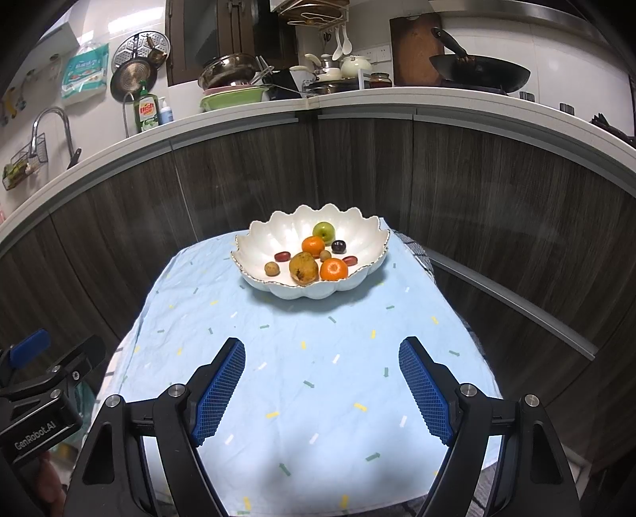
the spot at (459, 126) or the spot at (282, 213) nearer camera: the spot at (459, 126)
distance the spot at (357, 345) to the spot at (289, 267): 7.2 inches
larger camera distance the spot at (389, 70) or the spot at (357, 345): the spot at (389, 70)
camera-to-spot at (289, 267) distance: 16.5 inches
